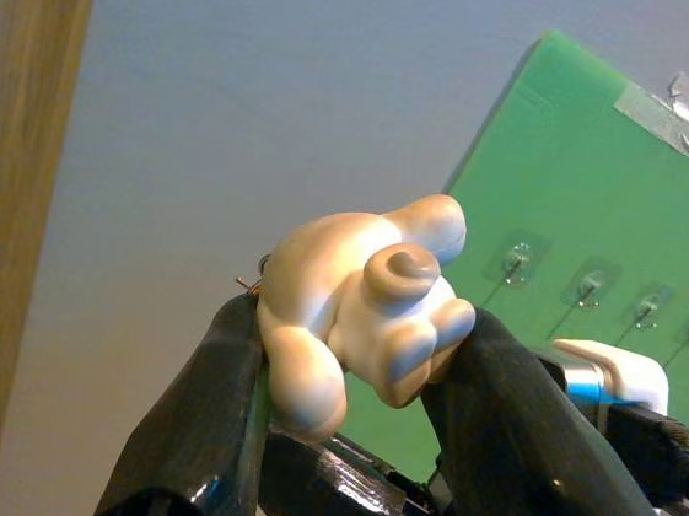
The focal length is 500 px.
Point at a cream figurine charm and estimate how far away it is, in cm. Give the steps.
Location: (360, 304)
Edges: (262, 339), (465, 299)
Apparent size = √((465 − 262)² + (339 − 299)²) = 207 px
True size ≈ 3.4 cm
Depth = focal length × true size / apparent size = 500 × 3.4 / 207 = 8.2 cm
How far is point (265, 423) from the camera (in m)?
0.08
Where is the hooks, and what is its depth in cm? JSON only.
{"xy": [586, 289], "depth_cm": 46.6}
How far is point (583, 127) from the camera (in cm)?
39.1
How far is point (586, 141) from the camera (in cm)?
39.7
